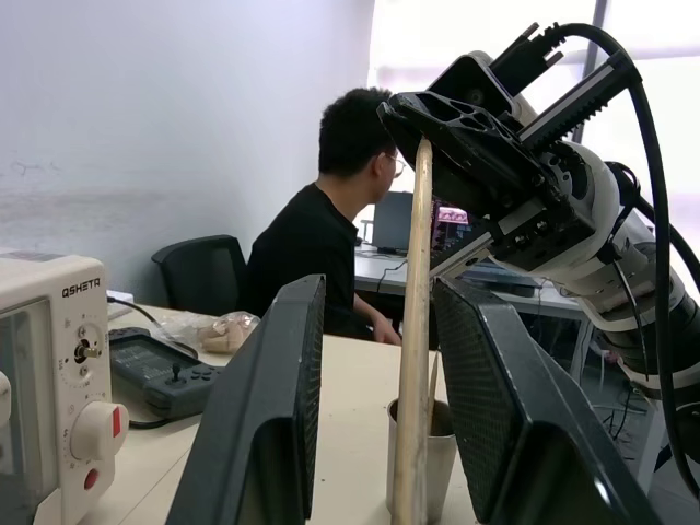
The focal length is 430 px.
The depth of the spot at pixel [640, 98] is 0.162 m.
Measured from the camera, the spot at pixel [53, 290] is 0.253 m away.
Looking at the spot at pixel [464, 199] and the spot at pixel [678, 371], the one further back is the spot at pixel [678, 371].
